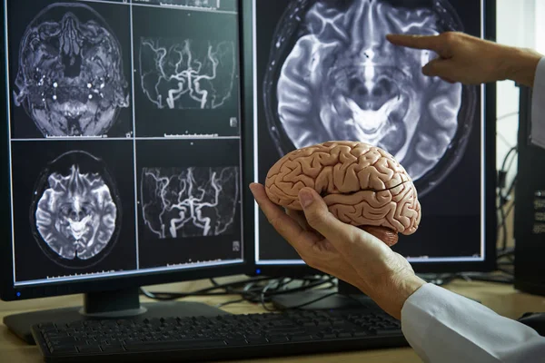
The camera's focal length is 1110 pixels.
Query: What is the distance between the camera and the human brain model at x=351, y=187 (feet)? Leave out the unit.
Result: 4.1
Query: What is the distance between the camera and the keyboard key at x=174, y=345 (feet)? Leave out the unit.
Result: 4.3
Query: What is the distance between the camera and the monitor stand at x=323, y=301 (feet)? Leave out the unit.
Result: 5.4
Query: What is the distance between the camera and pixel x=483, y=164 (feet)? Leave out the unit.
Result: 5.4
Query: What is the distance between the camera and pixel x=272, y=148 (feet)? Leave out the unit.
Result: 5.2
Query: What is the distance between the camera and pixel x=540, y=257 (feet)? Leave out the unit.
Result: 5.7
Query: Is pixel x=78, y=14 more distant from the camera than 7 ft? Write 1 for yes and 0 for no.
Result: 0
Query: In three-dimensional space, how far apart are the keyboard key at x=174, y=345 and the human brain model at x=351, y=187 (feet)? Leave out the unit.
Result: 0.9
